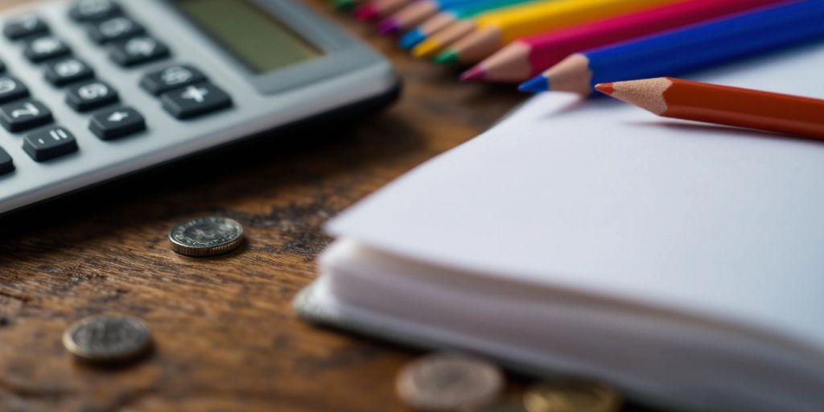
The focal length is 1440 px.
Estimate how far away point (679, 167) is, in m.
0.278
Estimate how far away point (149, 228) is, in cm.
29.9
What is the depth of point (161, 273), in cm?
28.1
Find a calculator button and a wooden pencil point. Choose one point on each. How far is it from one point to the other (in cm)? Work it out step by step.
Calculator button: at (195, 100), depth ~ 31.8 cm
Wooden pencil point: at (644, 93), depth ~ 28.8 cm
Offset in the image plane ~ 9.4 cm
Depth offset = 31.8 - 28.8 = 3.0 cm
Distance = sqrt(offset in the image plane**2 + depth offset**2) = sqrt(9.4**2 + 3.0**2) = 9.9 cm
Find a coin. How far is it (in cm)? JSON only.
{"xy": [107, 339], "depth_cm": 25.7}
